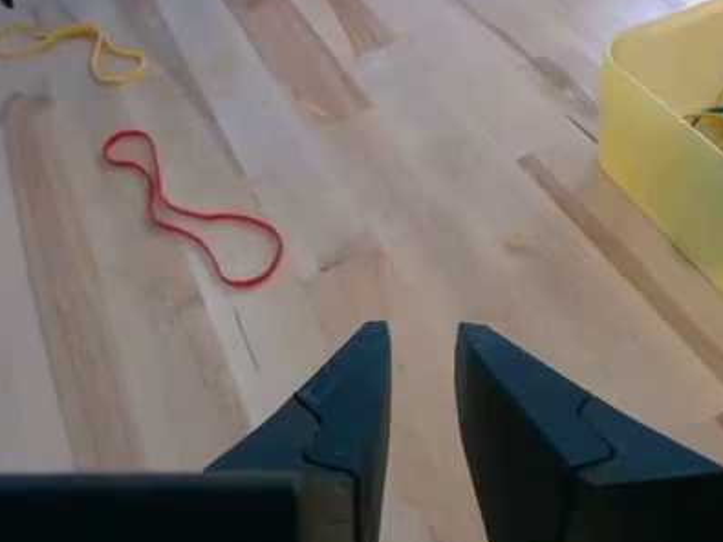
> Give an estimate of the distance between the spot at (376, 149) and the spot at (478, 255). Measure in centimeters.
About 9.0 cm
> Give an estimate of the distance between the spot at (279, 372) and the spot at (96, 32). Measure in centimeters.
About 31.3 cm
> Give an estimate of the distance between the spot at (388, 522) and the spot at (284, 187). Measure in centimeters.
About 17.8 cm
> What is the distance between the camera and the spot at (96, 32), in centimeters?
About 42.7 cm
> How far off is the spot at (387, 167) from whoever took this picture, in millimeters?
About 323 mm
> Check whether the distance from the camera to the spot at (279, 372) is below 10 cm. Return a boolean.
False
